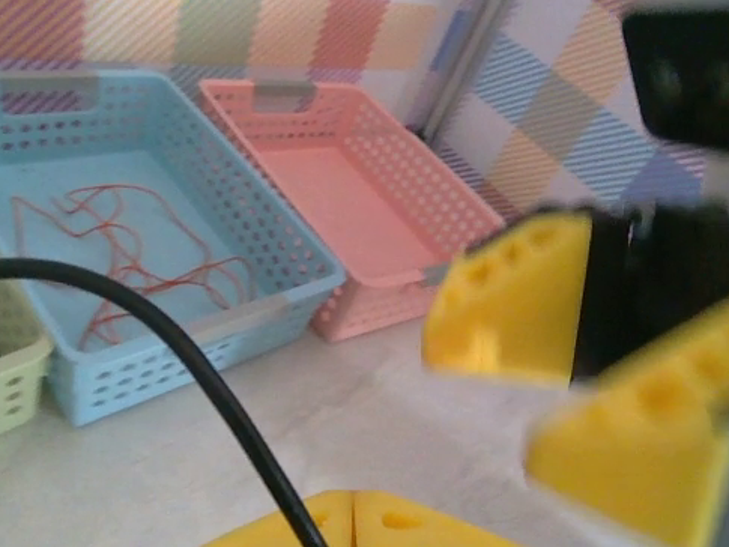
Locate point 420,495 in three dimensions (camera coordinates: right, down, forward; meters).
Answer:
(0.040, 0.162, 0.424)

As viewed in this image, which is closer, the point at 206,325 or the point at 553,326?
the point at 553,326

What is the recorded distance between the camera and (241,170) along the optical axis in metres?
0.50

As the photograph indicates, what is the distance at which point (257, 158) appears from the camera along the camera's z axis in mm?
510

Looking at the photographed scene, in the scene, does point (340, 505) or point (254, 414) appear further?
point (254, 414)

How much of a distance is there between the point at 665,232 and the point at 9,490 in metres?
0.35

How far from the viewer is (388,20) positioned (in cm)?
73.3

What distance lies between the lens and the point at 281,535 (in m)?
0.07

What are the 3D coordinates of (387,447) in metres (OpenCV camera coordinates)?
(0.017, 0.132, 0.444)

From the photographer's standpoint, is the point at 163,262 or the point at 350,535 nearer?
the point at 350,535

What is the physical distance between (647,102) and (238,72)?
0.56 m

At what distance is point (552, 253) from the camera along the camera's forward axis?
17.6cm

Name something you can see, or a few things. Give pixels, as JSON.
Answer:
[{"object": "black cable", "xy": [27, 274]}]

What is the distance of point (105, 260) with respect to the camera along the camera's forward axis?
18.47 inches

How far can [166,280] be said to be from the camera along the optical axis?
18.63 inches

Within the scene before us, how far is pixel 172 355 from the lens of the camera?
36.7 cm

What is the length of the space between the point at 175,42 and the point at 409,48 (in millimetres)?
332

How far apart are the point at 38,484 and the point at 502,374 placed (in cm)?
28.9
